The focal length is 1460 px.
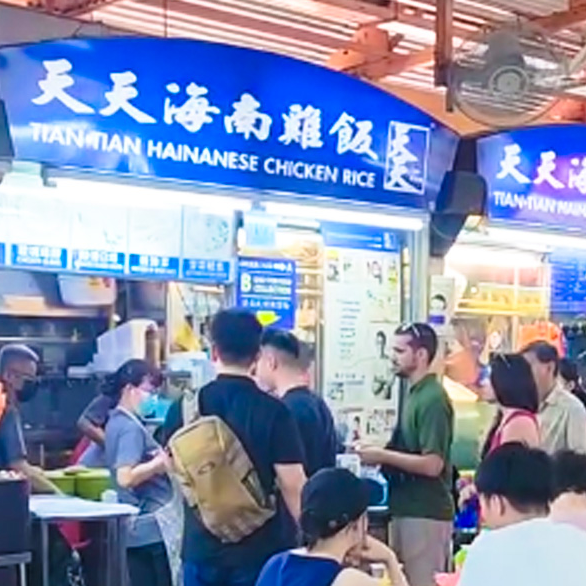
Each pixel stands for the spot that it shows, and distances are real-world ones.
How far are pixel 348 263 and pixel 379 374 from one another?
2.25 ft

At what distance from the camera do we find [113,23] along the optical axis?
338 inches

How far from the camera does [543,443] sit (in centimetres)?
681

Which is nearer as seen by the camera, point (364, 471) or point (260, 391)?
point (260, 391)

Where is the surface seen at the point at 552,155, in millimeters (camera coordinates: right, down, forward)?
(1523, -806, 8595)

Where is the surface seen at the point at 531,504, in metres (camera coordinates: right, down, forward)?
(0.67, 0.59, 4.07)

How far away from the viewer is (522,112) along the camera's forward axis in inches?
260

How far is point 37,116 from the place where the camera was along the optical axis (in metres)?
5.83

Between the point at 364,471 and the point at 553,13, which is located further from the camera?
the point at 553,13

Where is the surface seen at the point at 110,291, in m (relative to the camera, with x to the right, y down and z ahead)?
(-1.01, -0.01, 8.07)

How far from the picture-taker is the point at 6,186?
686 cm

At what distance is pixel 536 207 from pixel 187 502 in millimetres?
3858

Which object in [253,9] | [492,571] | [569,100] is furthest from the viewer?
[569,100]

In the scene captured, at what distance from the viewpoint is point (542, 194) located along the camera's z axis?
28.0ft

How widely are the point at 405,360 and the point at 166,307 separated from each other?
2.10 meters

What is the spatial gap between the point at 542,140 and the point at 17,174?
3636mm

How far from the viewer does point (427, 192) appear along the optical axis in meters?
7.74

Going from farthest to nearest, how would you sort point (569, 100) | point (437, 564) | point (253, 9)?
1. point (569, 100)
2. point (253, 9)
3. point (437, 564)

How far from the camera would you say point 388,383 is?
27.8 ft

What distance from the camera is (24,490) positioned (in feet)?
17.8

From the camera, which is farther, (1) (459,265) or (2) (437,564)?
(1) (459,265)

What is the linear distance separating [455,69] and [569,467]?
8.04 ft

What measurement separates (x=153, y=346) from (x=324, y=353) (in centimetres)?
97
